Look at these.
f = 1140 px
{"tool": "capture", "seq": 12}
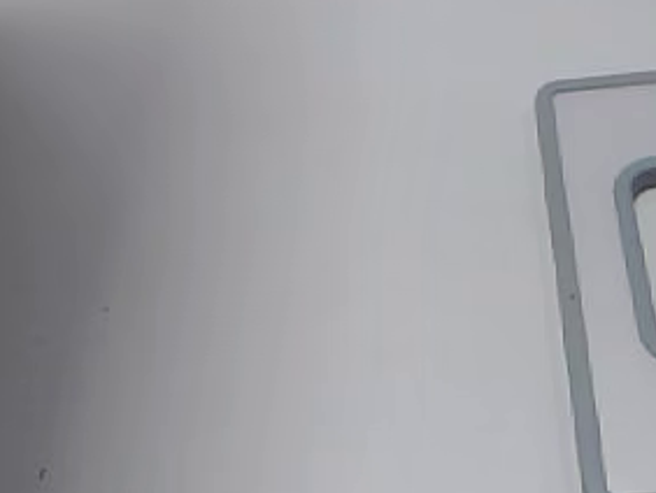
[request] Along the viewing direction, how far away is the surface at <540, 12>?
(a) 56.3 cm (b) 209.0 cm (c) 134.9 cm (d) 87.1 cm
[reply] a
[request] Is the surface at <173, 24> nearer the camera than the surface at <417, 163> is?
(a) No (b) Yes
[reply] a
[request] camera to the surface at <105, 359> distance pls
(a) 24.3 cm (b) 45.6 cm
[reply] b
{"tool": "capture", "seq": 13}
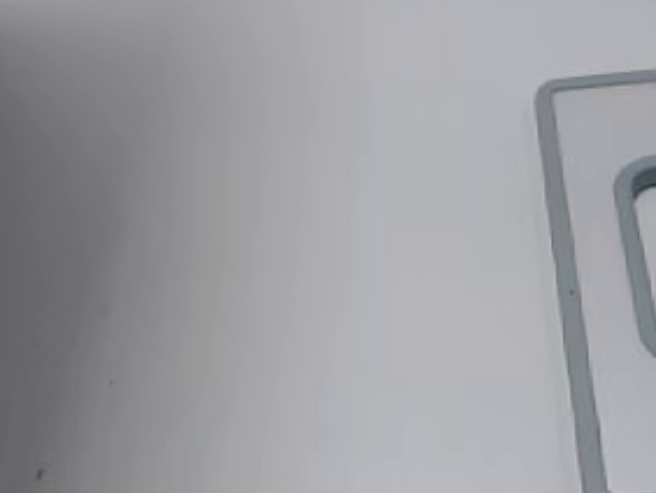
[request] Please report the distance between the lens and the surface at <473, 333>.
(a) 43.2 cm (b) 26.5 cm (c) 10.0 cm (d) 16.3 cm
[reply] a
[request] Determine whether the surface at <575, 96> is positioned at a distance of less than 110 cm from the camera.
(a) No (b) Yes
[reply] b
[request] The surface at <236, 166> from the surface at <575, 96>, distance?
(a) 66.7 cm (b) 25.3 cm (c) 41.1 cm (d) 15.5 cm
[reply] d
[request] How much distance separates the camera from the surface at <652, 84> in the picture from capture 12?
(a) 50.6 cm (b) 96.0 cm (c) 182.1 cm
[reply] a
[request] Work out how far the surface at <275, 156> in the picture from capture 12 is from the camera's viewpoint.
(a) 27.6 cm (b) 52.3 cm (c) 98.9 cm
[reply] b
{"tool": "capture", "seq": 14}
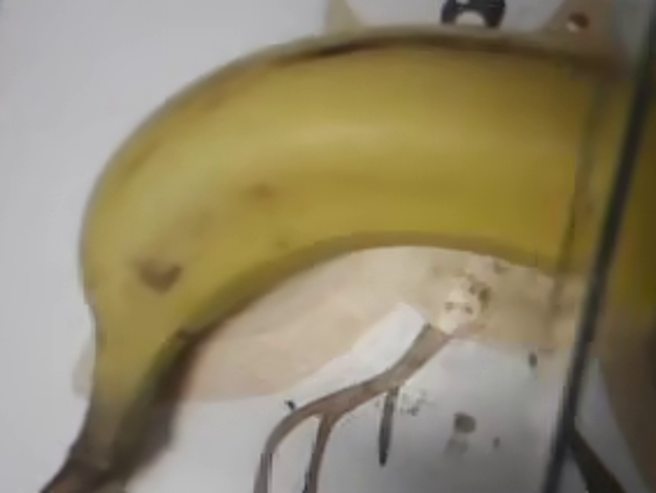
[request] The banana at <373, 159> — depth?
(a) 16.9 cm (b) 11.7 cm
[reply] a
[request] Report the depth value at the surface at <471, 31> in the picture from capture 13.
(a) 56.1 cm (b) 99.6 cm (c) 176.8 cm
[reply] a
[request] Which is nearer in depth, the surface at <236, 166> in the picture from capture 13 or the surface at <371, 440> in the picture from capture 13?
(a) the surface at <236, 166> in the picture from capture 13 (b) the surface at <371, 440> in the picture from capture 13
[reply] b
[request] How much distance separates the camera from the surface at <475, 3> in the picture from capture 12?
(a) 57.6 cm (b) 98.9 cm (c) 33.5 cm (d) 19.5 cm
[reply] a
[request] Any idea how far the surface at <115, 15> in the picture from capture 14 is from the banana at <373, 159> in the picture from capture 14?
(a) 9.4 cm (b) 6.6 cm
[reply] b
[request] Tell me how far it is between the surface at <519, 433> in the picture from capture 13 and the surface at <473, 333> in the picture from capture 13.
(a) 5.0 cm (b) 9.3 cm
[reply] a
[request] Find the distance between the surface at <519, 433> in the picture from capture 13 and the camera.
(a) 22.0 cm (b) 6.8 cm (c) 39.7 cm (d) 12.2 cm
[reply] c
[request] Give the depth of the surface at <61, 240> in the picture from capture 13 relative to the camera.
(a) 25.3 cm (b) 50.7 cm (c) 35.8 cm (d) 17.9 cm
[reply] b
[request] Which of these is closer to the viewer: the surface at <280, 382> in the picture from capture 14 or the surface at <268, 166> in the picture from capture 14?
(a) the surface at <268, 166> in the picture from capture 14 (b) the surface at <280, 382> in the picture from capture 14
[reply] a
